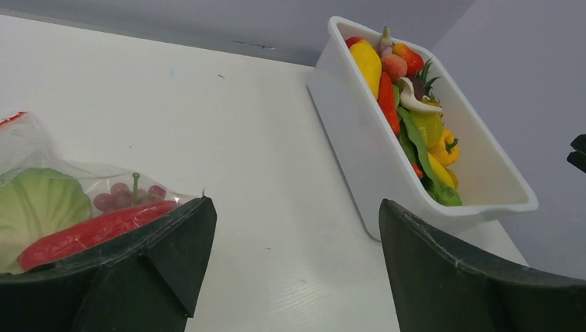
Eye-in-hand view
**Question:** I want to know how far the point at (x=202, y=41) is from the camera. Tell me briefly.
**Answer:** The depth is 0.658 meters.

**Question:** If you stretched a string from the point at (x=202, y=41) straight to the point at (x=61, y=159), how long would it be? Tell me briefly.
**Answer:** I get 0.367 meters.

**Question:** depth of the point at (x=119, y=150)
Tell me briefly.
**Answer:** 0.429 meters.

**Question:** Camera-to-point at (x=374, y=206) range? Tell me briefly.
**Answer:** The camera is 0.516 meters from the point at (x=374, y=206).

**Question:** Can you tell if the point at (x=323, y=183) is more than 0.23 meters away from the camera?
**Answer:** Yes.

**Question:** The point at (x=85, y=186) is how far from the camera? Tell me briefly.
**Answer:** About 0.370 meters from the camera.

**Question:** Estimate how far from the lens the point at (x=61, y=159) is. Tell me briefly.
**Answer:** Depth: 0.389 meters.

